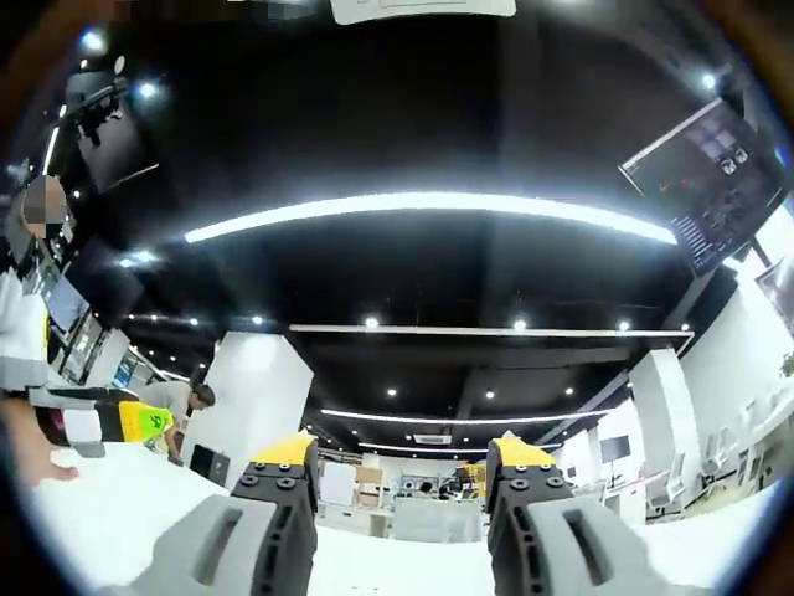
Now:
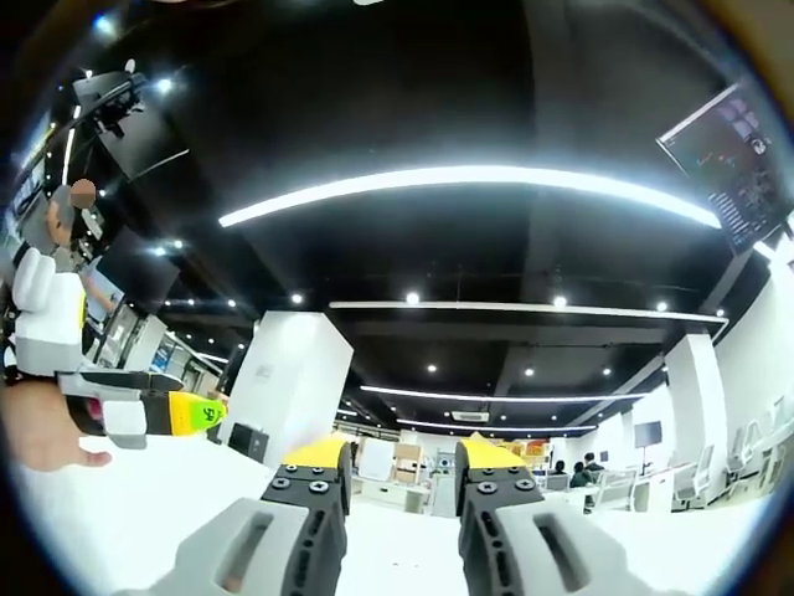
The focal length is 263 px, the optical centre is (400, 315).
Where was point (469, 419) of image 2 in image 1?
[431, 441]
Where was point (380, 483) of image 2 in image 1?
[343, 507]
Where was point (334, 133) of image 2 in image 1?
[302, 154]
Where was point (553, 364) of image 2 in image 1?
[515, 386]
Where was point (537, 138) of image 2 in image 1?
[501, 165]
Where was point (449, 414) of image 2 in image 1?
[411, 437]
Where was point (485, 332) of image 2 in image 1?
[445, 356]
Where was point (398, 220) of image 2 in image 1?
[360, 244]
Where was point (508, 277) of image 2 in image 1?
[466, 302]
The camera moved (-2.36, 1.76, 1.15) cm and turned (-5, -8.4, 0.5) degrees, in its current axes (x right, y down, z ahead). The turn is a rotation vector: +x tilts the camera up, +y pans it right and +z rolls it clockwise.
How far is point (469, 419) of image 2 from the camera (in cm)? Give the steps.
Match in image 1: (431, 441)
Lens distortion: too large to triangulate
Depth ≈ 567.6 cm
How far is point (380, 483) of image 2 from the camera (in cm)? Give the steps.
Match in image 1: (343, 507)
Lens distortion: too large to triangulate
Depth ≈ 198.4 cm
